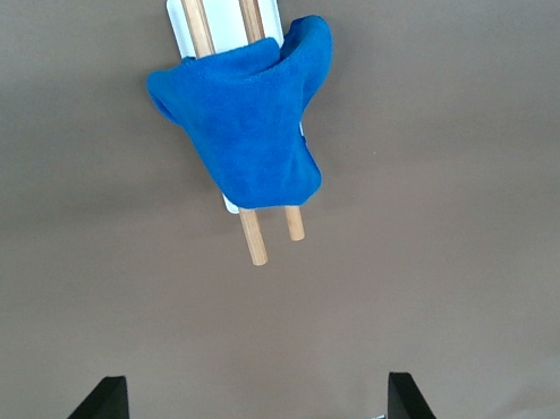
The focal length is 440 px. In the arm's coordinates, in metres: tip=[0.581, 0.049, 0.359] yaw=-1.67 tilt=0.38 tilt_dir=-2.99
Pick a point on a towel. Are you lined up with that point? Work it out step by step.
Towel: at (237, 102)
Spot straight below the gripper: (247, 170)
Gap right in the image ≈ -0.004 m
Gap up in the image ≈ 0.060 m
Image right, in the arm's axes = (cos(yaw), sin(yaw)) = (cos(-1.67), sin(-1.67)) = (-0.099, -0.995)
Image up, in the arm's axes = (-sin(yaw), cos(yaw)) = (0.995, -0.099)
Move = gap right * image right + gap up * image up = -0.004 * (-0.099, -0.995) + 0.060 * (0.995, -0.099) = (0.060, -0.002) m
Target = tip + move = (0.581, 0.049) + (0.060, -0.002) = (0.641, 0.047) m
Length of the move = sqrt(0.060^2 + (-0.002)^2) = 0.060 m
Lined up (within 0.02 m)? 0.060 >= 0.02, so no
